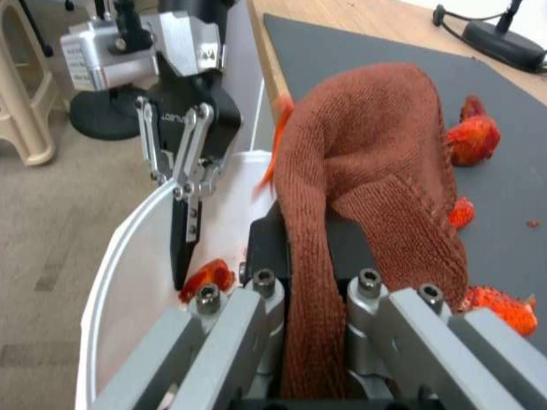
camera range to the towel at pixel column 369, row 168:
13 cm
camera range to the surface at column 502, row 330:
7 cm
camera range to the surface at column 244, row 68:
114 cm
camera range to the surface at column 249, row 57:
112 cm
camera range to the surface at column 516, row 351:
6 cm
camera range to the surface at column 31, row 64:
126 cm
